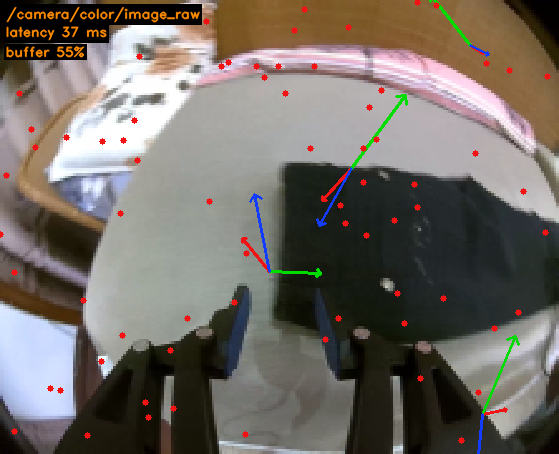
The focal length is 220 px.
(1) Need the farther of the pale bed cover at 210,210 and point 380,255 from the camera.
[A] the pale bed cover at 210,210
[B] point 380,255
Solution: [A] the pale bed cover at 210,210
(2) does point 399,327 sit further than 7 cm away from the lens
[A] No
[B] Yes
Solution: [B] Yes
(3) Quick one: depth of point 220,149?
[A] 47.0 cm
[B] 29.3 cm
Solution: [B] 29.3 cm
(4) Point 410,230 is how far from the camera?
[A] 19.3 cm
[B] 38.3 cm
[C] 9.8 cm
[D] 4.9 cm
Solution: [A] 19.3 cm
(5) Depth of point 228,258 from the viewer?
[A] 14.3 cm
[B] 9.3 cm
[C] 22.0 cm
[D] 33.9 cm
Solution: [C] 22.0 cm
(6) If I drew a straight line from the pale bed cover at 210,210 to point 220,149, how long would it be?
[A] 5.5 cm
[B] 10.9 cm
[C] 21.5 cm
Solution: [B] 10.9 cm
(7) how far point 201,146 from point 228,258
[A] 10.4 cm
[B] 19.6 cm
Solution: [B] 19.6 cm
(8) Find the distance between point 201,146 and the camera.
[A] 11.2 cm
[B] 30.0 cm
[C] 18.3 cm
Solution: [B] 30.0 cm
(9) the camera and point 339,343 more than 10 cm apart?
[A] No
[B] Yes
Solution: [A] No
